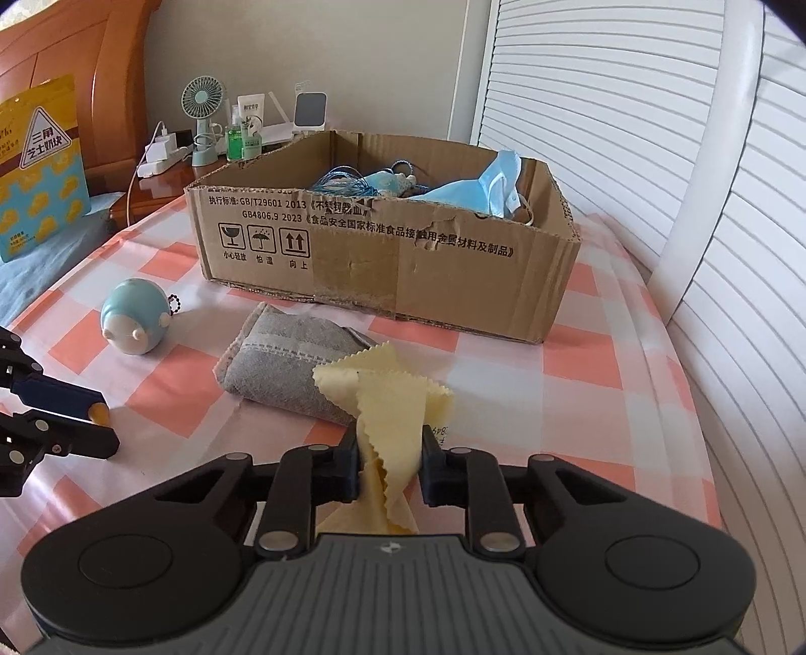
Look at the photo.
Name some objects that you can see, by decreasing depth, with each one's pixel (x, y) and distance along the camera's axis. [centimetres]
1. green bottle: [234, 141], 67.7 cm
2. white power strip: [146, 170], 64.7 cm
3. small green fan: [203, 96], 61.4 cm
4. light blue plastic bag: [494, 193], 28.0 cm
5. brown cardboard box: [257, 226], 22.2 cm
6. gray fabric pouch: [272, 360], 18.9 cm
7. light blue round toy: [136, 315], 18.2 cm

